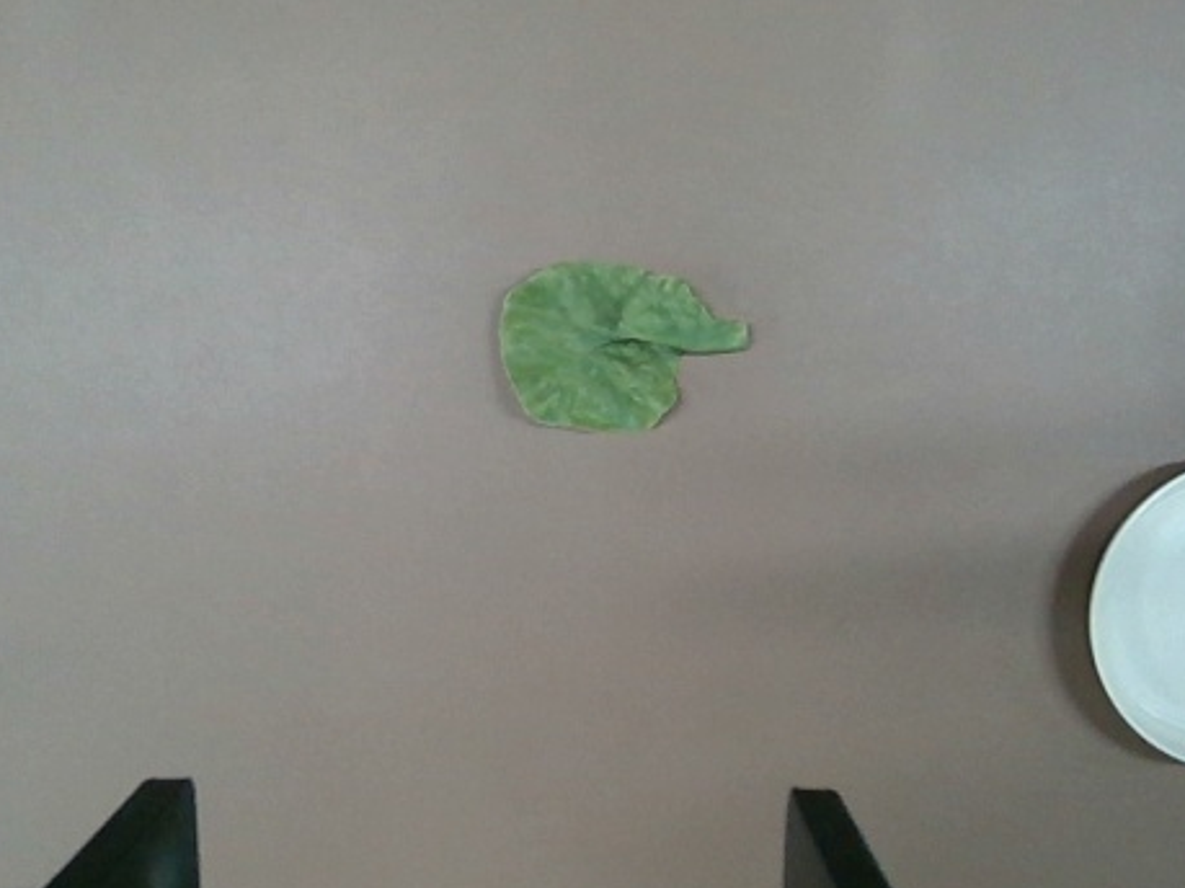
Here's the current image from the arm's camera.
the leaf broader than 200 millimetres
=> Nope
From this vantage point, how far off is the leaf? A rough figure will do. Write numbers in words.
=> Six hundred six millimetres
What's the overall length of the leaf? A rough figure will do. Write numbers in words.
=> One hundred forty-seven millimetres
